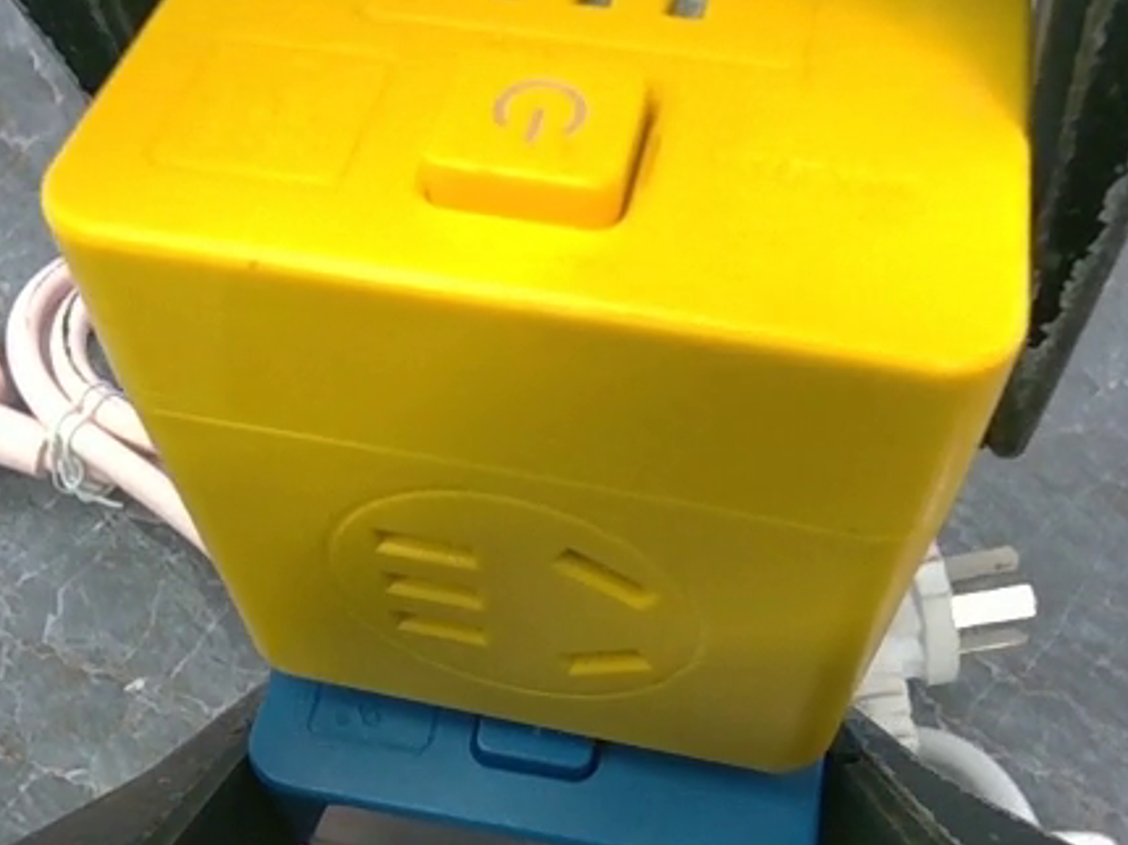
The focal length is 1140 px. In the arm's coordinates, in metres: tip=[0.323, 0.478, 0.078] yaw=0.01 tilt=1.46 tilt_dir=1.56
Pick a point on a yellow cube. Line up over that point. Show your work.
Yellow cube: at (536, 221)
Where the gripper would land: (546, 708)
Offset right in the image ≈ -0.010 m
Offset up in the image ≈ -0.015 m (measured in the arm's xy plane; from this camera angle, the point appears above the landing spot)
Image right, in the arm's axes = (cos(yaw), sin(yaw)) = (cos(0.01), sin(0.01)) = (1.000, 0.010)
Image up, in the arm's axes = (-sin(yaw), cos(yaw)) = (-0.010, 1.000)
Move = offset right × image right + offset up × image up = -0.010 × (1.000, 0.010) + (-0.015) × (-0.010, 1.000) = (-0.010, -0.015) m
Goal = tip + move = (0.323, 0.478) + (-0.010, -0.015) = (0.313, 0.463) m
Length of the move = √((-0.010)² + (-0.015)²) = 0.018 m
Lined up before moving (within 0.02 m)? 0.018 < 0.02, so yes
